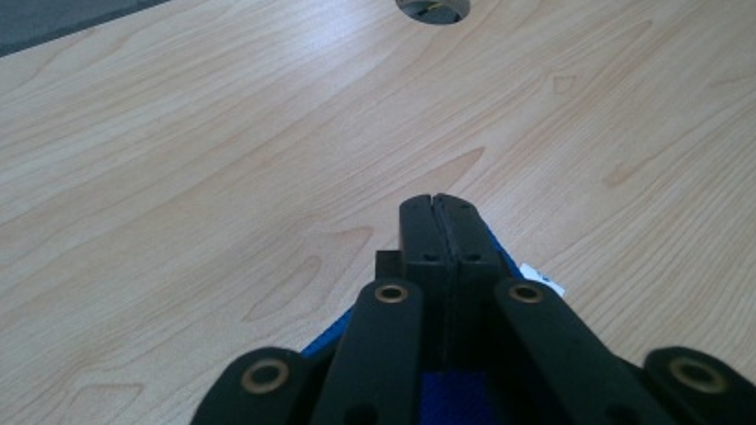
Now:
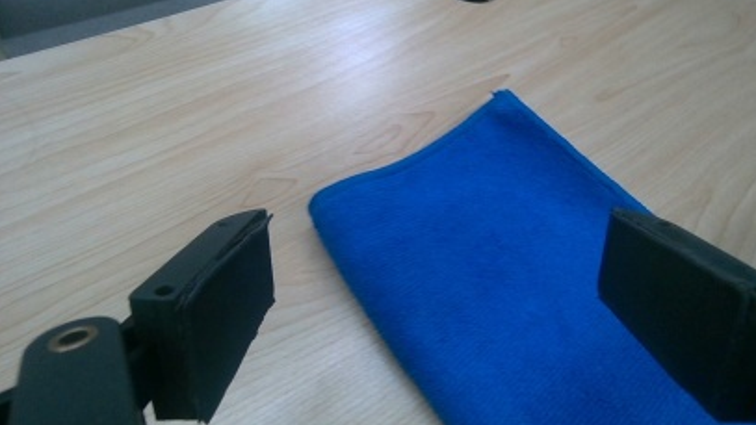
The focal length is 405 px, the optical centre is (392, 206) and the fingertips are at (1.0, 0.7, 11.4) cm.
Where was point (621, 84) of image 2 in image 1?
[639, 154]
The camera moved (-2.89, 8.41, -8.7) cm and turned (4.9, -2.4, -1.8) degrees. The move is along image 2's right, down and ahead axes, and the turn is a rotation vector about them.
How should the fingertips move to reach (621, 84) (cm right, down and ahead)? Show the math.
Match in image 1: (639, 154)
Lens distortion: small
Corrected for the turn = (639, 154) rotated by (-4.9, 2.4, 1.8) degrees = (662, 196)
Shift in y = 196 - 84 = 112 px
Pixels from centre = 196 - 206 = -10 px
Depth = (focal length × move down - pixels from centre × move ahead) / shift = (405 × 8.41 - (-10) × (-8.7)) / 112 = (3406.05 - 87) / 112 = 3319.05 / 112 = 29.6 cm
Right of the camera ≈ 16.9 cm
Down from the camera ≈ -9.0 cm
Offset = (right, down, depth) - fingertips = (16.9, -9.0, 29.6) - (1.0, 0.7, 11.4) = (15.9, -9.7, 18.2) cm
Between the fingers? no
